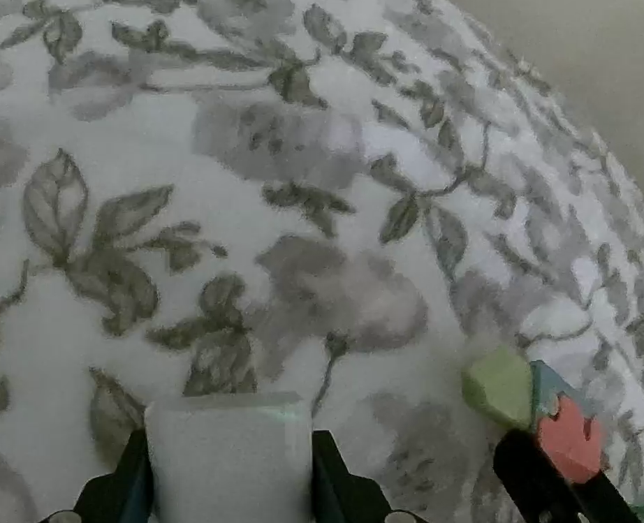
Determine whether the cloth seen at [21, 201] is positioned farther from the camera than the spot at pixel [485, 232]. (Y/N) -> N
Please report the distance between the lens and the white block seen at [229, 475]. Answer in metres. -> Around 0.089 m
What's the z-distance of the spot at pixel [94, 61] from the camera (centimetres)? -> Around 16.7 cm
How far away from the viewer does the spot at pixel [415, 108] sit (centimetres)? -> Around 22.9 cm
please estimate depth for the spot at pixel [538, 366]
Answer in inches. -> Around 5.9 in
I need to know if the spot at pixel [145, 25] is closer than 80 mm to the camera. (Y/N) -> N
